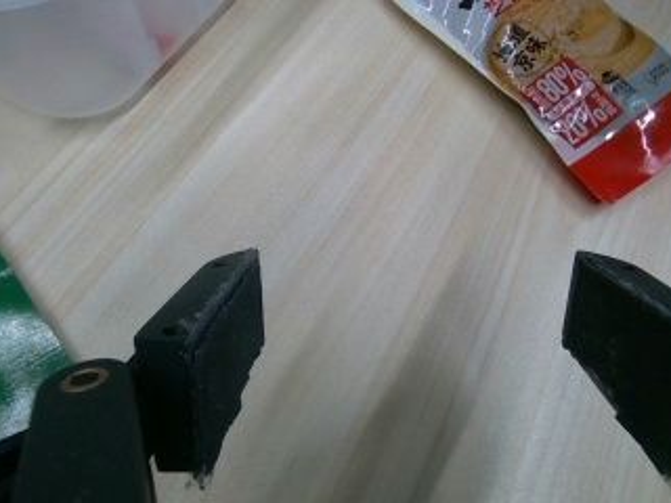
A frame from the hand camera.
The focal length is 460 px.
> Can you tell me which is farther away, pixel [242, 380] or pixel [510, 283]?
pixel [510, 283]
> Can you tell me which is farther away, pixel [462, 210] or pixel [3, 304]?
pixel [462, 210]
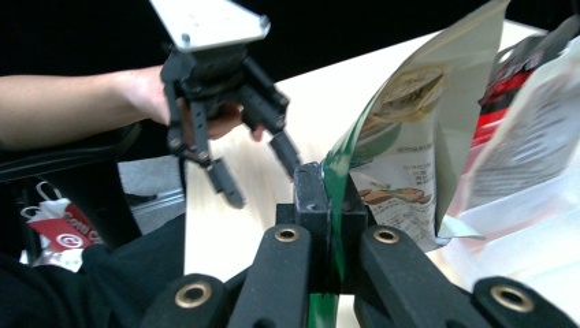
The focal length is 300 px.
> Can you tell me which is farther away, pixel [23, 141] or pixel [156, 59]?
pixel [156, 59]
> Can you tell me which is farther away, pixel [19, 220] or pixel [375, 299]?
pixel [19, 220]
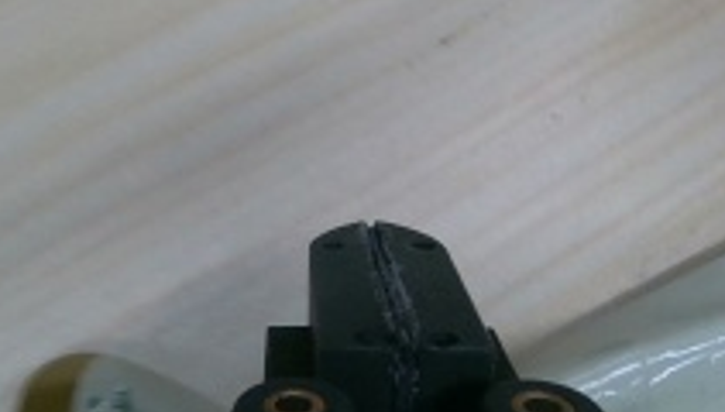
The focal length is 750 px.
> Can you tell me which is farther away, pixel [163, 87] or pixel [32, 338]?
pixel [163, 87]
> Can you tell me which is farther away, pixel [362, 362] or pixel [104, 53]?
pixel [104, 53]
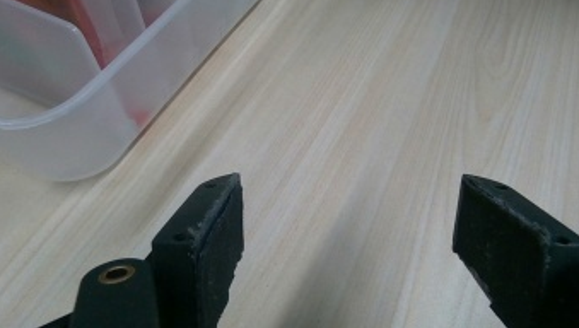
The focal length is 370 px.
> Can you tell me which is farther away, pixel [491, 134] or pixel [328, 212]?
pixel [491, 134]
> Can you tell me which is farther away, pixel [265, 298] or pixel [357, 41]?
pixel [357, 41]
